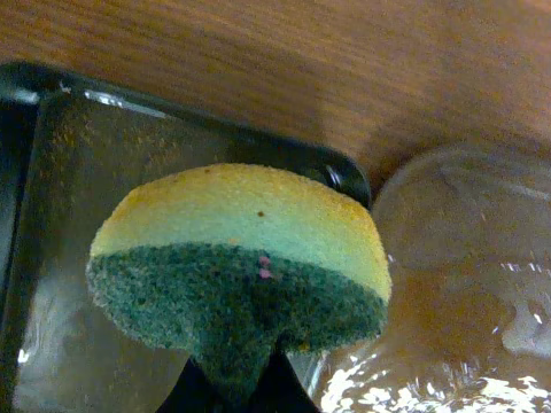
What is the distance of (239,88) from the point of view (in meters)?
0.202

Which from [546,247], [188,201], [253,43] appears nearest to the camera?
[188,201]

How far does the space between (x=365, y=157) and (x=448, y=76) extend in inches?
2.37

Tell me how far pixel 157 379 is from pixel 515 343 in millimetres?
221

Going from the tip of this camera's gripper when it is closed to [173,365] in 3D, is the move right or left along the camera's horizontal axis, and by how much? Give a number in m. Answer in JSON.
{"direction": "left", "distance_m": 0.055}

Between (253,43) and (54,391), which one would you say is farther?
(54,391)

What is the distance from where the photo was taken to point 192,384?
0.062m

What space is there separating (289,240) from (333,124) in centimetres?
15.0

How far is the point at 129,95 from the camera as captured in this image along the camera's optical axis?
187 mm

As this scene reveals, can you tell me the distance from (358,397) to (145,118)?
0.212 m

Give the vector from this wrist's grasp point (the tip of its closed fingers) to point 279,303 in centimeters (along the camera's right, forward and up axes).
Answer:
(1.0, -2.3, 1.5)

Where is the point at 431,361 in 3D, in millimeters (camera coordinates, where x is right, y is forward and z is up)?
(95, 236, -96)

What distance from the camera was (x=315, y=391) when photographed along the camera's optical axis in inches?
9.22

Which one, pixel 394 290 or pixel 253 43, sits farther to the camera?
pixel 394 290

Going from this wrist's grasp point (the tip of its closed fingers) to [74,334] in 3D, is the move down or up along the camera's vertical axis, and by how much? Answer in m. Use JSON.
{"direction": "down", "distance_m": 0.047}

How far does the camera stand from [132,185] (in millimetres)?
208

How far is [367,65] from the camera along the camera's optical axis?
0.203 meters

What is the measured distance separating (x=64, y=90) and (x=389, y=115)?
179 mm

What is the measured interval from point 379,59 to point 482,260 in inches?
5.09

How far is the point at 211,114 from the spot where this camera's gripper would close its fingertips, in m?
0.133

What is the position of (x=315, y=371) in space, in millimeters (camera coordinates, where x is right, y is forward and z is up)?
(24, 233, -102)

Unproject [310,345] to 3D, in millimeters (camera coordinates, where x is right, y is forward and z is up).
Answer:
(7, 82, -30)

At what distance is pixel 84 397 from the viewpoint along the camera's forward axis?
9.16 inches

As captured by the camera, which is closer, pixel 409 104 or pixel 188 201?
pixel 188 201

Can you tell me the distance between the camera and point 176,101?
0.656ft

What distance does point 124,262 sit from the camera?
71mm

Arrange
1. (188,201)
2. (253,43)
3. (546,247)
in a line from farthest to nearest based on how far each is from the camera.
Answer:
(546,247)
(253,43)
(188,201)
